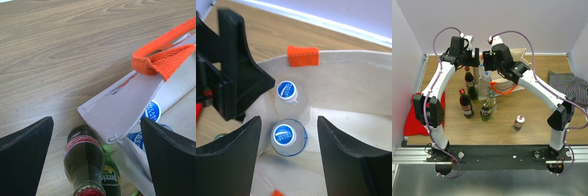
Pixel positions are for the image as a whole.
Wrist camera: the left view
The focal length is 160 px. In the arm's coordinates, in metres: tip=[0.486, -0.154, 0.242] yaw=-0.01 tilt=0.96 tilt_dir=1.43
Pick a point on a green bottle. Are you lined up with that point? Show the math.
Green bottle: pixel (110, 175)
Spot straight below the gripper: (83, 115)
Gap right in the picture ≈ 0.036 m
Gap up in the picture ≈ -0.091 m
Picture right, in the arm's axes = (cos(yaw), sin(yaw)) = (cos(-0.01), sin(-0.01)) = (1.000, -0.010)
Picture up, in the arm's axes = (-sin(yaw), cos(yaw)) = (0.010, 1.000)
Move = gap right × picture right + gap up × picture up = 0.036 × (1.000, -0.010) + (-0.091) × (0.010, 1.000) = (0.035, -0.091) m
Goal = tip + move = (0.486, -0.154) + (0.035, -0.091) = (0.521, -0.245) m
Distance to move = √(0.035² + (-0.091)²) = 0.097 m
Lined up (within 0.02 m)? 0.097 ≥ 0.02, so no
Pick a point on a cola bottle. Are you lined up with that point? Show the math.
Cola bottle: pixel (83, 159)
Spot straight below the gripper: (83, 115)
Gap right in the picture ≈ -0.010 m
Gap up in the picture ≈ -0.047 m
Picture right, in the arm's axes = (cos(yaw), sin(yaw)) = (cos(-0.01), sin(-0.01)) = (1.000, -0.010)
Picture up, in the arm's axes = (-sin(yaw), cos(yaw)) = (0.010, 1.000)
Move = gap right × picture right + gap up × picture up = -0.010 × (1.000, -0.010) + (-0.047) × (0.010, 1.000) = (-0.010, -0.047) m
Goal = tip + move = (0.486, -0.154) + (-0.010, -0.047) = (0.476, -0.201) m
Distance to move = √((-0.010)² + (-0.047)²) = 0.048 m
Lined up (within 0.02 m)? 0.048 ≥ 0.02, so no
